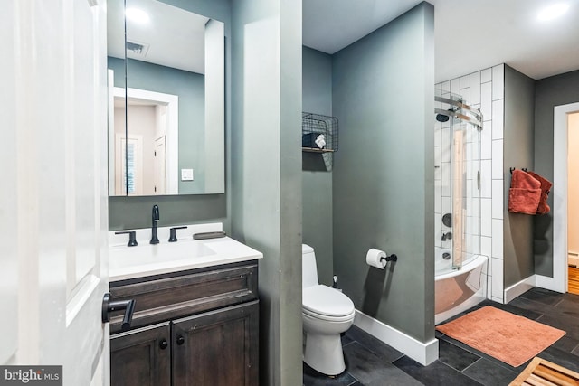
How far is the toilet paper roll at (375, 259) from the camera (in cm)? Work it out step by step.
Opposite edges: (366, 255), (387, 261)
Actual size ≈ 17.2 cm
Apparent size = √((387 - 366)² + (261 - 255)²) = 22 px
Focal length ≈ 290 px
Depth = focal length × actual size / apparent size = 290 × 17.2 / 22 = 226.7 cm
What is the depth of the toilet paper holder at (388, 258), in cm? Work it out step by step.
Opposite edges: (380, 258), (397, 258)
Actual size ≈ 13.2 cm
Apparent size = 397 - 380 = 17 px
Depth = focal length × actual size / apparent size = 290 × 13.2 / 17 = 225.2 cm
